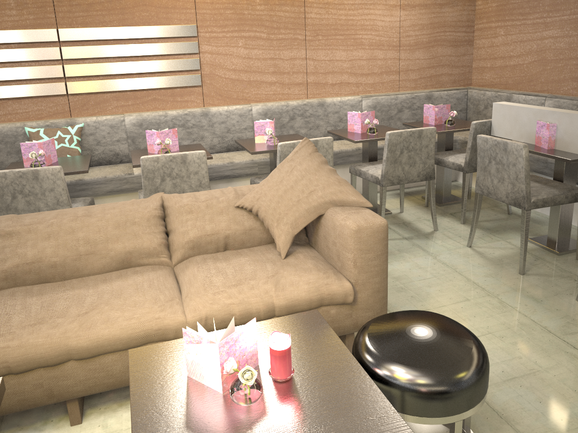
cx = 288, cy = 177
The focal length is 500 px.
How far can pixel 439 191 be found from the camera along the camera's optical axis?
4.23m

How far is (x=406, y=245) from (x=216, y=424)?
231cm

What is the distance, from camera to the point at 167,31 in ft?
13.4

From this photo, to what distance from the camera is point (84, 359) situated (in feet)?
5.83

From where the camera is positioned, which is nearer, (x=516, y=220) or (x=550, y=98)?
(x=516, y=220)

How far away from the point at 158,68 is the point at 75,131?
836 millimetres

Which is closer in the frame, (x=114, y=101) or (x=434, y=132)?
(x=434, y=132)

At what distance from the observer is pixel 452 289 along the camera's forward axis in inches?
108

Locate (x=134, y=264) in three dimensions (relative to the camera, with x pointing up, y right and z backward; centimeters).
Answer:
(-39, -70, -224)

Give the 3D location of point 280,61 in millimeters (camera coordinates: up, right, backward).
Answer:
(1042, -73, -4474)

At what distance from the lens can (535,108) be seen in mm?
3164

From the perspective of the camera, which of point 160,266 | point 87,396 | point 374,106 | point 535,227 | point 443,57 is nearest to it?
point 87,396

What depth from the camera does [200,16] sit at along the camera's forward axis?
4.17m

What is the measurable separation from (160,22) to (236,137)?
113cm

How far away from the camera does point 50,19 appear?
150 inches

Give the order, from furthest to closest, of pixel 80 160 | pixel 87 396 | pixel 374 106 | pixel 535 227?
pixel 374 106
pixel 535 227
pixel 80 160
pixel 87 396

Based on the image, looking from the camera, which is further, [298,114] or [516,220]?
[298,114]

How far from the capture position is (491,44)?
4.83m

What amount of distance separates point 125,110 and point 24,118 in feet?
2.50

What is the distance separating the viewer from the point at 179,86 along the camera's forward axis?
13.9 ft

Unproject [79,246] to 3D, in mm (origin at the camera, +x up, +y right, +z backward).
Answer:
(-296, -901, -2144)

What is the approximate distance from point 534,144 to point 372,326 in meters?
2.15

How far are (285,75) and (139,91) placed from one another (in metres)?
1.28
